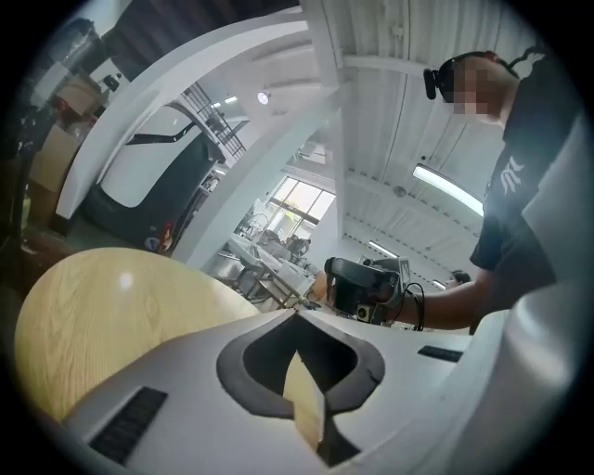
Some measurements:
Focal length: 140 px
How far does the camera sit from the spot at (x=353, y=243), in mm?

It's about 4475 mm away.

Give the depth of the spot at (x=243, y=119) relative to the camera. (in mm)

The depth is 5279 mm.

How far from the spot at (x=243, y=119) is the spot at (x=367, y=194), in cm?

The distance is about 677.6 cm.

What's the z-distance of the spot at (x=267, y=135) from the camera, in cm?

That's 92.1 cm.

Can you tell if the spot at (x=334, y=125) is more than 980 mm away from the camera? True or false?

true

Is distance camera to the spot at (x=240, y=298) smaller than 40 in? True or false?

true

